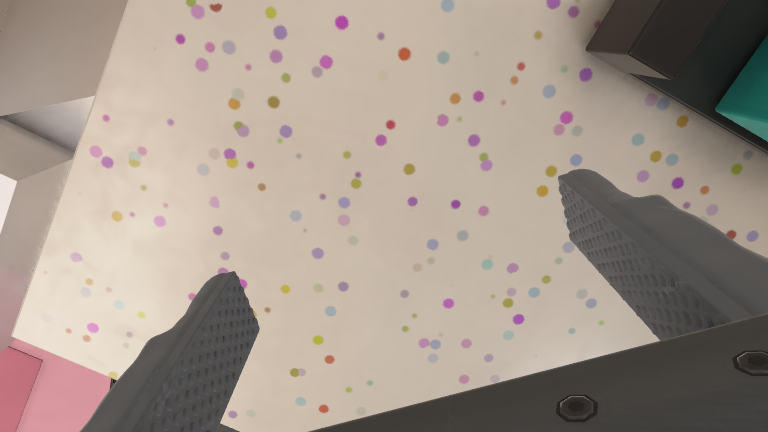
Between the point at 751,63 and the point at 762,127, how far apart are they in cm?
4.4

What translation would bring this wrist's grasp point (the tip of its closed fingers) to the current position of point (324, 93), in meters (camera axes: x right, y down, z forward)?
(-0.045, -0.094, 0.177)

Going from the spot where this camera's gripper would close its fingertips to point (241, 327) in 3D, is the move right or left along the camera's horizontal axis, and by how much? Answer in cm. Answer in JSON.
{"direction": "left", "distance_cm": 5.2}

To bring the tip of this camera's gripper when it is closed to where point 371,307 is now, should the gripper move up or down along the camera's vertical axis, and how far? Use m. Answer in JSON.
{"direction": "down", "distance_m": 0.055}

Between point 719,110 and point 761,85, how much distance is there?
28 mm

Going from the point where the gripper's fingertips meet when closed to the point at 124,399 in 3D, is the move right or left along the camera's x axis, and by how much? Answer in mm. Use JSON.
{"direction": "left", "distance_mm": 64}

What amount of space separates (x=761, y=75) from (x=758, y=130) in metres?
0.03

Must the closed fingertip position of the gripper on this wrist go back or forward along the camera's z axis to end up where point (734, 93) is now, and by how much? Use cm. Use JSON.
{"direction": "forward", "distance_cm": 14.5}

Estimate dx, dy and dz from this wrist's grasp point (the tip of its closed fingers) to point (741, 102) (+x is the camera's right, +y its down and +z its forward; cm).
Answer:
(20.3, -8.0, 13.5)

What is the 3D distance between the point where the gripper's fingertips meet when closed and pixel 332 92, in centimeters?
20.5

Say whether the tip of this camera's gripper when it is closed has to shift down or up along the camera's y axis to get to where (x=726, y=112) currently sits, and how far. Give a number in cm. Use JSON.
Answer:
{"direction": "up", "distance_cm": 7.6}

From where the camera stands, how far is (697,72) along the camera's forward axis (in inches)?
13.46

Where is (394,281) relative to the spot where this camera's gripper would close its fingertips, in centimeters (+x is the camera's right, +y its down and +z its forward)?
(0.2, 3.5, 22.0)

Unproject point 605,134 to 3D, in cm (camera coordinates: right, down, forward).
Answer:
(15.0, -5.5, 37.0)

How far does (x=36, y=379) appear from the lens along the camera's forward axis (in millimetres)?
1410

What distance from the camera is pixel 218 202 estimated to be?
1.268 feet

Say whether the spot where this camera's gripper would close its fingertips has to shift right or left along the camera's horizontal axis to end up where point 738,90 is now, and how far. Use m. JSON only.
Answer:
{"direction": "right", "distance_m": 0.206}

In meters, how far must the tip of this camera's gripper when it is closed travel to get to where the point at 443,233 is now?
0.21

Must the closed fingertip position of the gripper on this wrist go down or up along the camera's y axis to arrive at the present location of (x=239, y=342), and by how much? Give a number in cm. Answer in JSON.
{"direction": "down", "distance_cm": 2.7}

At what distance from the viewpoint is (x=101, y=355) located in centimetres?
42.6
